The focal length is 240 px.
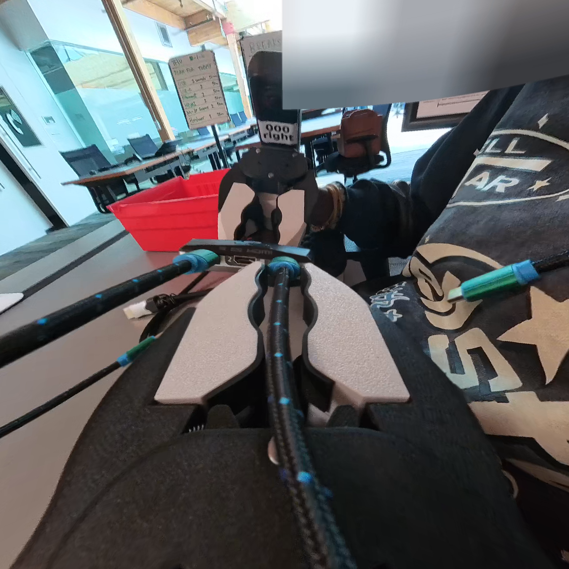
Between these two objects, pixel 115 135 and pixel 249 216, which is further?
pixel 115 135

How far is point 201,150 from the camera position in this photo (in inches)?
128.68

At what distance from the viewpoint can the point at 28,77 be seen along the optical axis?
12.668ft

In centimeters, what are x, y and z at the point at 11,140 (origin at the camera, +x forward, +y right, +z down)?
(346.4, -396.7, -208.3)

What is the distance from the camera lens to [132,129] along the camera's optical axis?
15.280 ft

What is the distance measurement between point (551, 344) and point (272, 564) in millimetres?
149

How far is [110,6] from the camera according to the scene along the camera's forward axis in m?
3.24

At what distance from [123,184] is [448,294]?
11.295ft

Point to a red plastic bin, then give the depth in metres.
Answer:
[166,215], 0.413 metres

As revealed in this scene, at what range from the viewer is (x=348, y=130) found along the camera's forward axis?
1824 mm

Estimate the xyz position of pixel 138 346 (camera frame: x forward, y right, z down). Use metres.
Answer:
(0.154, -0.095, 0.040)

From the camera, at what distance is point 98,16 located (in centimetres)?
424.9

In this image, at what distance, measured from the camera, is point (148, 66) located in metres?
4.95

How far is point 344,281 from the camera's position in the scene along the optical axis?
0.34 metres

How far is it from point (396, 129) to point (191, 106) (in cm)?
449.7

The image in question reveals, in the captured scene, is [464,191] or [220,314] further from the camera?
[464,191]

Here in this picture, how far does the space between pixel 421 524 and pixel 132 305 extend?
35.5 centimetres

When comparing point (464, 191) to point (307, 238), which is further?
point (307, 238)
